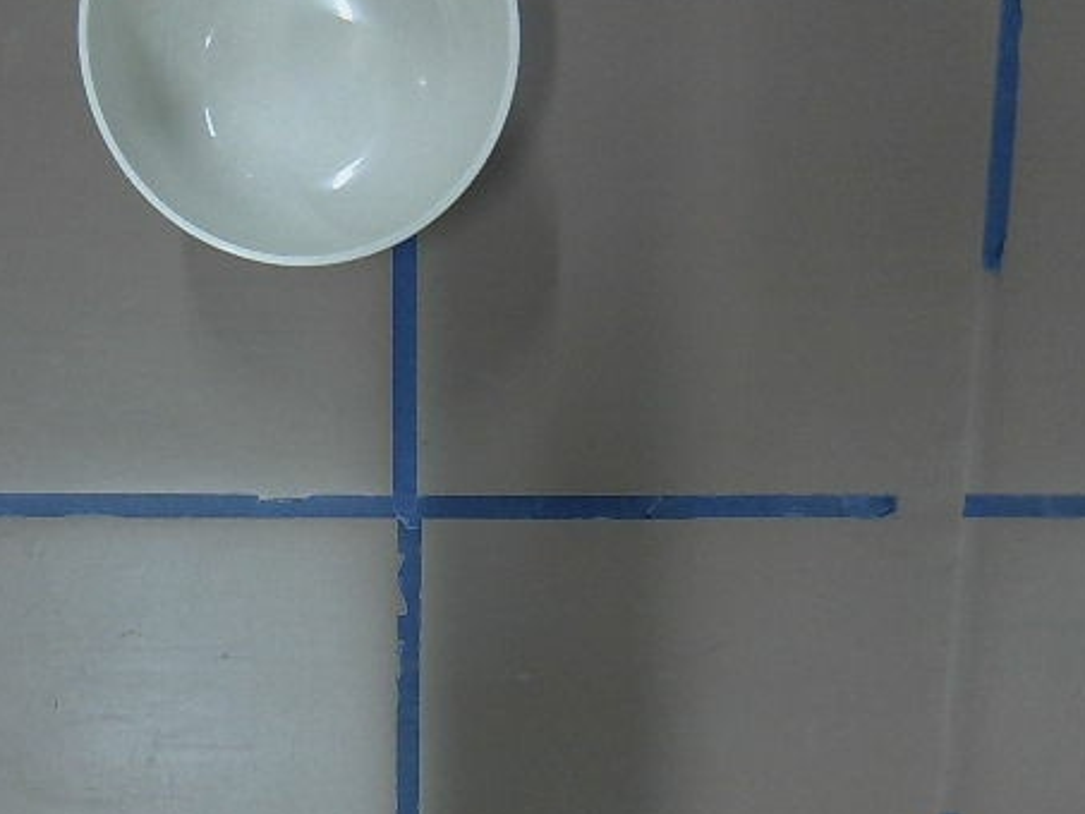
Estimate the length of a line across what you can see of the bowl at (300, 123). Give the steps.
True span ≈ 13.9 cm
Edge pixels: (99, 125), (501, 125)
Span in the image = 501 − 99 = 402 px
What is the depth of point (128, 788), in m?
0.485
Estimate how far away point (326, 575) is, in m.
0.474
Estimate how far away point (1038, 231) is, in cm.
45.8
